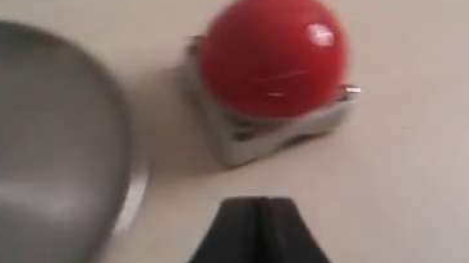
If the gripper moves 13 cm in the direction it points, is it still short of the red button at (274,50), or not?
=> Yes
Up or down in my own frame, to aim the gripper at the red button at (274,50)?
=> Down
